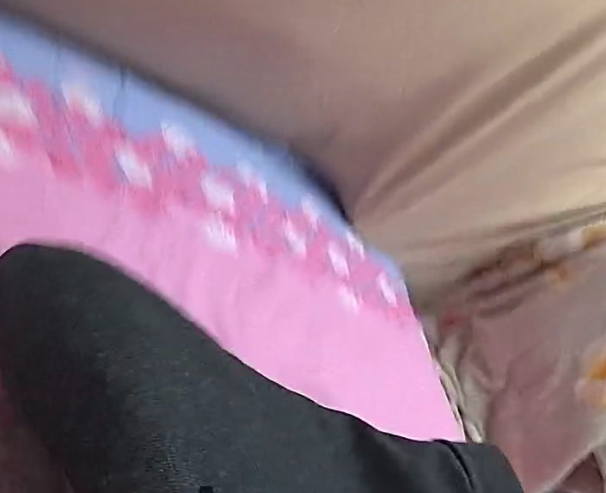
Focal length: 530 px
What's the range from the camera to the spot at pixel column 94, row 341 in centimeters? Answer in JSON.
Answer:
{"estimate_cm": 13.3}
checking depth order, the spot at pixel column 173, row 112 or the spot at pixel column 400, row 265 nearer the camera? Answer in JSON.
Answer:
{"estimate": "spot at pixel column 173, row 112"}
Camera-to-spot at pixel column 513, row 98 range in centimeters? Answer in JSON.
Answer:
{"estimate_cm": 57.2}
Less than 30cm from the camera: is that where the spot at pixel column 219, row 229 is? Answer in JSON.
Answer:
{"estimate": false}
Which is the closer of the two, the spot at pixel column 249, row 278 or the spot at pixel column 101, row 208? Answer in JSON.
Answer:
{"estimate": "spot at pixel column 101, row 208"}
Any idea how far the spot at pixel column 101, row 208 is from the spot at pixel column 400, row 265 in centimeters? Answer in JSON.
Answer:
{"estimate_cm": 52.8}
